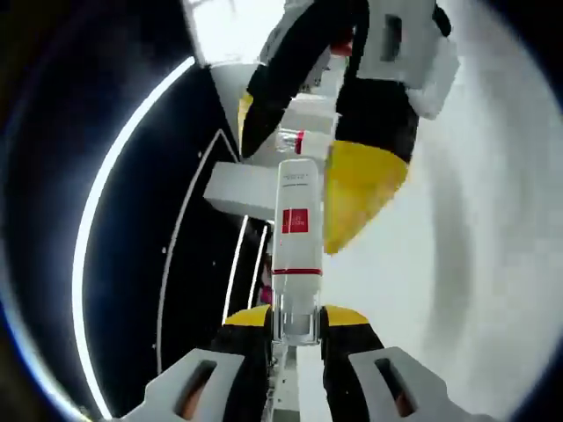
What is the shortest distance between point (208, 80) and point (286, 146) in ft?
9.204

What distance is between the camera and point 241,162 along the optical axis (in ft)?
13.190

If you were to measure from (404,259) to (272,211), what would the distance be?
2.818 m

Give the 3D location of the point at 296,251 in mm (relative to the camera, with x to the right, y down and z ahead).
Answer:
(3, 18, 108)

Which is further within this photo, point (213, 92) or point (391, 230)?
point (213, 92)

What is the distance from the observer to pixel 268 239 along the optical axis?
566.4cm

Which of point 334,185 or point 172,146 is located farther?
point 172,146

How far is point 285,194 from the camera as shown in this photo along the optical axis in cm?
11.9

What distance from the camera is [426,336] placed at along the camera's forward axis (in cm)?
8.5

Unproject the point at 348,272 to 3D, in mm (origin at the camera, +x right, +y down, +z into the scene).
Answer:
(107, 96, 323)

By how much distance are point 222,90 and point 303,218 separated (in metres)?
3.037

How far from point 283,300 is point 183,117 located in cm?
294.4

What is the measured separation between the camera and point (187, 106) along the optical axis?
80.77 inches

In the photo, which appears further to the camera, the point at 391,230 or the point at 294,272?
the point at 391,230

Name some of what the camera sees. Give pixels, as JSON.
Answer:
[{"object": "thin red band", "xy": [296, 272]}]

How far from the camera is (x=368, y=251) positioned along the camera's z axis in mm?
250

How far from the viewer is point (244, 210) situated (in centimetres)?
317.7

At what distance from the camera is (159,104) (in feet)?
5.163
